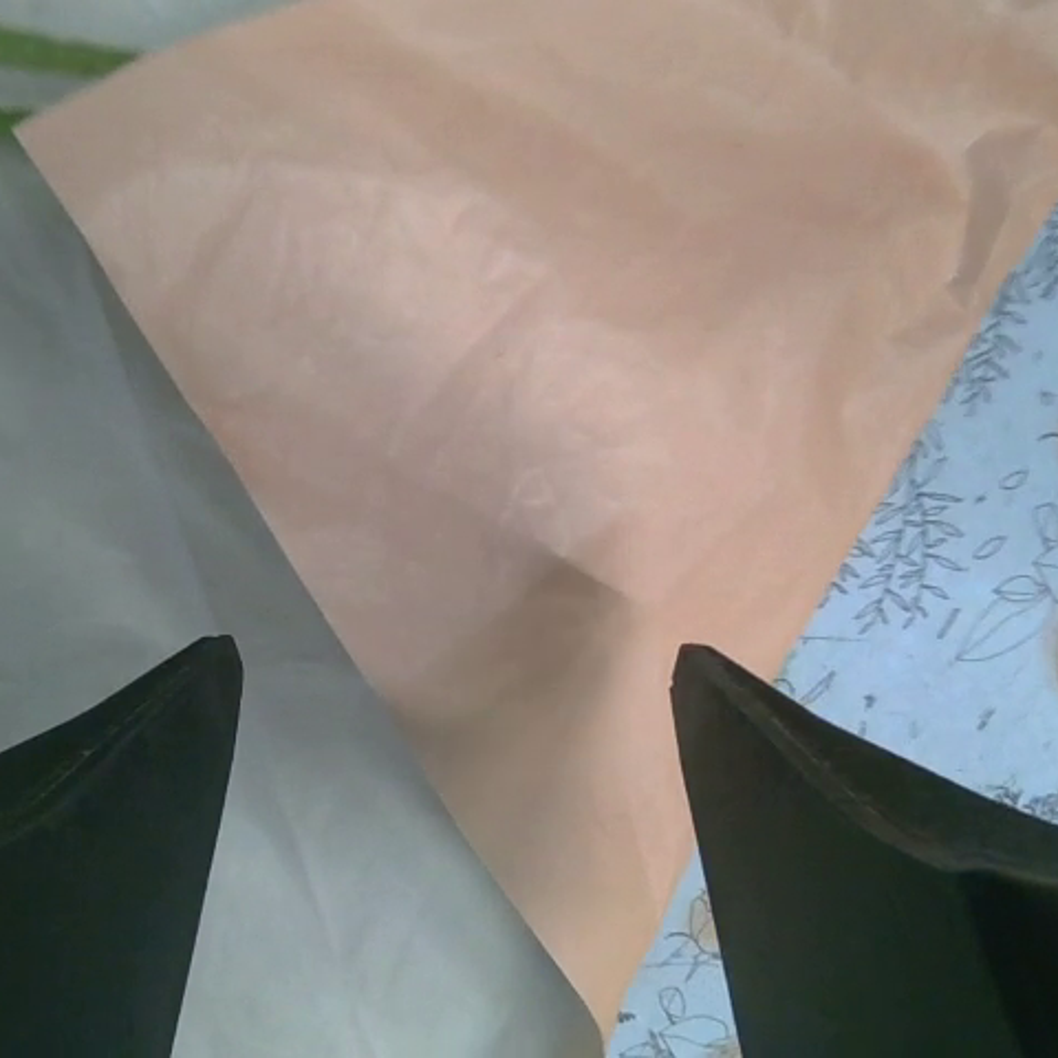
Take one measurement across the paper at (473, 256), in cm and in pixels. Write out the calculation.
Physical size ≈ 15.8 cm
Opposite edges: (143, 61), (877, 495)
Size in the image = √((877 - 143)² + (495 - 61)²) = 853 px
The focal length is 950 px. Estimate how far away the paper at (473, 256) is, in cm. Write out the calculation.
Distance = focal length × physical size / size in the image = 950 × 15.8 / 853 = 17.6 cm
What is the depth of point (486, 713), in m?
0.19
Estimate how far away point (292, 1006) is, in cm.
20.9
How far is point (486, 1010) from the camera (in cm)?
22.0
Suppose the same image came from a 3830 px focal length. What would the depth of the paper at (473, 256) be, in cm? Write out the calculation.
Distance = focal length × physical size / size in the image = 3830 × 15.8 / 853 = 70.9 cm
